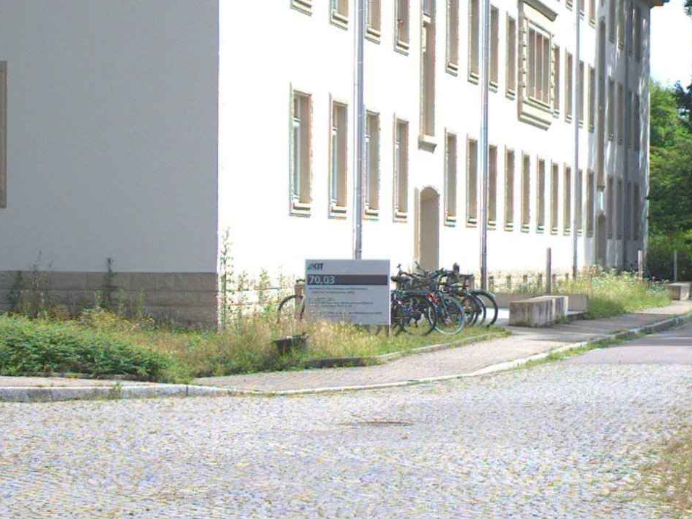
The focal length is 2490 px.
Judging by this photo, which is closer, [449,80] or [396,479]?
[396,479]

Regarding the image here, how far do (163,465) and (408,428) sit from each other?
4561 mm

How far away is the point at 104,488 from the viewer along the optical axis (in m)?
15.6

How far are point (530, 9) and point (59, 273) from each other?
29.3 m

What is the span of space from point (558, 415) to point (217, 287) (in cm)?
1581

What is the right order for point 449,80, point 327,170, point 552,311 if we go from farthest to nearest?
point 449,80 > point 552,311 > point 327,170

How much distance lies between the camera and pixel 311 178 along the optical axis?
42374 millimetres

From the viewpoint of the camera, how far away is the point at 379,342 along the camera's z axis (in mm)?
33694

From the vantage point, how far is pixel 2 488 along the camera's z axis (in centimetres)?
1542

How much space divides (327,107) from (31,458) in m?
26.8

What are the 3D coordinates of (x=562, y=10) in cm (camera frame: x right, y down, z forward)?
(615, -703, 7063)

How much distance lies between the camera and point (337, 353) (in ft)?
110

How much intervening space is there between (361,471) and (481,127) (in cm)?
4207

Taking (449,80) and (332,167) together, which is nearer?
(332,167)

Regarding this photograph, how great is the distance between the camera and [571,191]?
7369 centimetres

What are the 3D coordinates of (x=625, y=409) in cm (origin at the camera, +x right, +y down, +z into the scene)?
(270, 143, 2395)

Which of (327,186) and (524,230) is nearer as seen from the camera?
(327,186)

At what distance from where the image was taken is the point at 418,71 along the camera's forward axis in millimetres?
51235

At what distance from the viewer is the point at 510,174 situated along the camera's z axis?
61.9 m

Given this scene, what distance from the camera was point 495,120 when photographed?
6054 centimetres

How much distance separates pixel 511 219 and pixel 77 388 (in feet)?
121

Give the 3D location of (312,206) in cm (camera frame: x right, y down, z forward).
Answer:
(-56, -90, 4261)

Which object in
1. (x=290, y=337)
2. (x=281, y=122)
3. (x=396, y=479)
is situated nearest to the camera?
(x=396, y=479)
